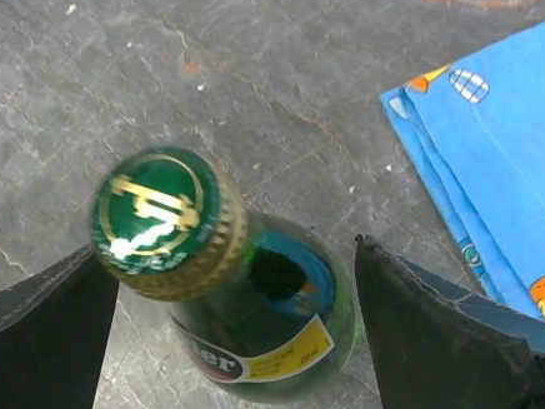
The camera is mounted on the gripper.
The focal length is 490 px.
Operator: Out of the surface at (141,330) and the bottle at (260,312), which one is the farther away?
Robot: The surface at (141,330).
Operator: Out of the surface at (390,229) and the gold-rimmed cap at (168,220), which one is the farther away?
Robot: The surface at (390,229).
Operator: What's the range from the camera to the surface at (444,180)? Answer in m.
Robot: 0.26 meters.
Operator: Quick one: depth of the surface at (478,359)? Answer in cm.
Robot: 8 centimeters.
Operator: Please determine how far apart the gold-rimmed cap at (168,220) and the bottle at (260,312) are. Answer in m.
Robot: 0.06 meters.
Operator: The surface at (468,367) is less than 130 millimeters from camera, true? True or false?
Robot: True.
